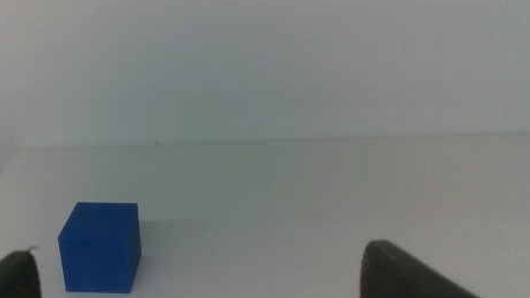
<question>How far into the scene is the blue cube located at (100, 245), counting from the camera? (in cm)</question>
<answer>38.4 centimeters</answer>
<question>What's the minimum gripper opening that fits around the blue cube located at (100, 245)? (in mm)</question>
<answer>66 millimeters</answer>
